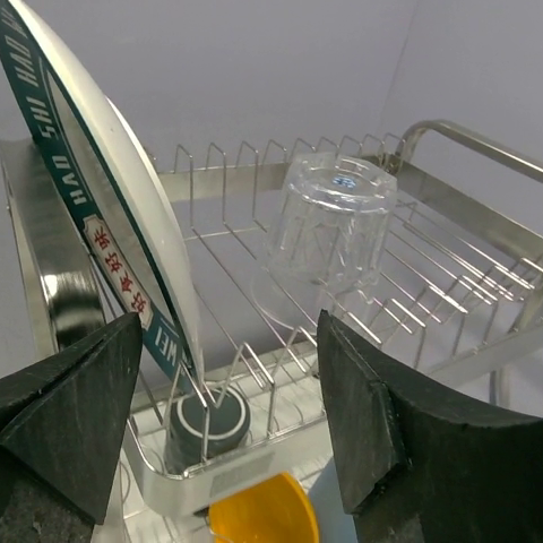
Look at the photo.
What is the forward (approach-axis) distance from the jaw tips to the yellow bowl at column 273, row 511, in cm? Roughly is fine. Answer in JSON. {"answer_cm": 1}
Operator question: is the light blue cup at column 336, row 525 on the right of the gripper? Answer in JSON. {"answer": true}
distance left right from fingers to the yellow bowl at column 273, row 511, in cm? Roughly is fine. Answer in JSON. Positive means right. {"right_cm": 3}
